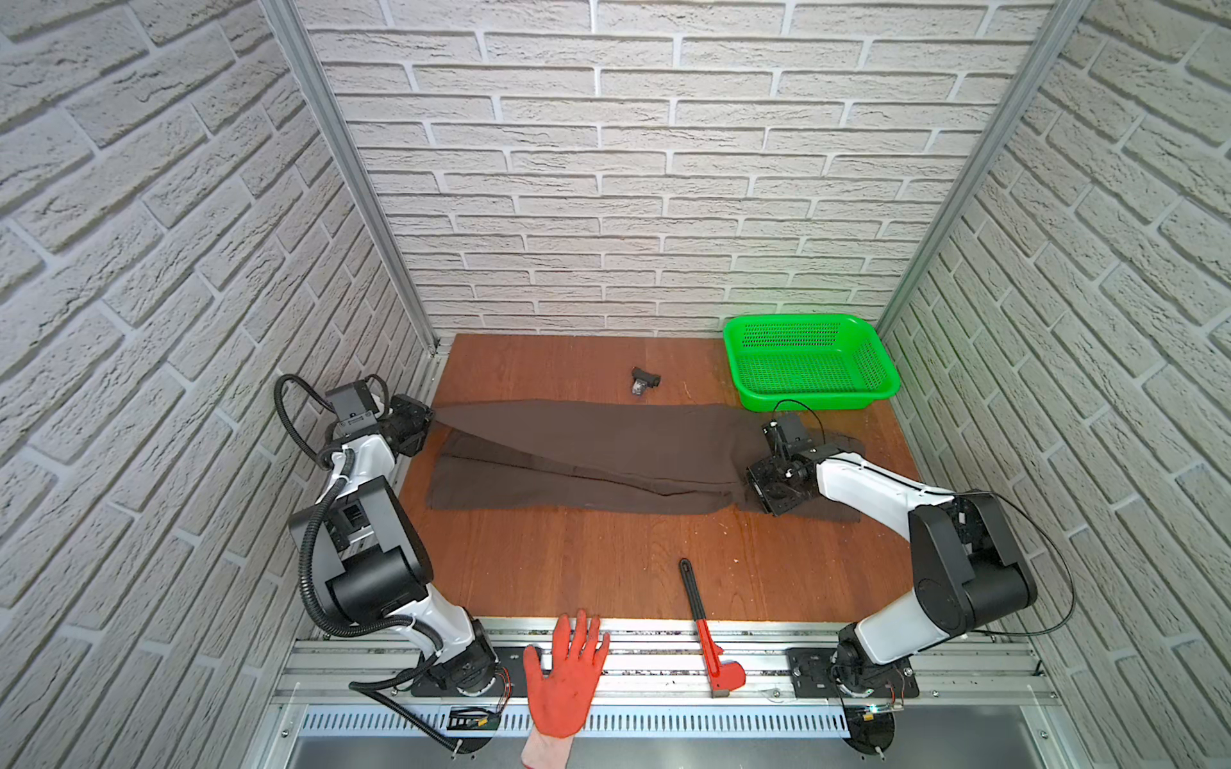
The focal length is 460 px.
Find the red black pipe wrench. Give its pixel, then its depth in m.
(723, 677), 0.743 m
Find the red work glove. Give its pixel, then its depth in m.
(568, 693), 0.718 m
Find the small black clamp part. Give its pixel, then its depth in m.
(641, 380), 1.137 m
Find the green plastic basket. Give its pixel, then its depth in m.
(830, 361), 1.219 m
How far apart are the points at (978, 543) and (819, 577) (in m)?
0.398
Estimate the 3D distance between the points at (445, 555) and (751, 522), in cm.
59.6
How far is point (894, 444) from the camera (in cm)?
105.9
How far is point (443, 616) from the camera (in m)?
0.569
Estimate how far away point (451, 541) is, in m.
0.896
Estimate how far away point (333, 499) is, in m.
0.481
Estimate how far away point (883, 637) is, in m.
0.619
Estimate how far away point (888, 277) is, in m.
1.139
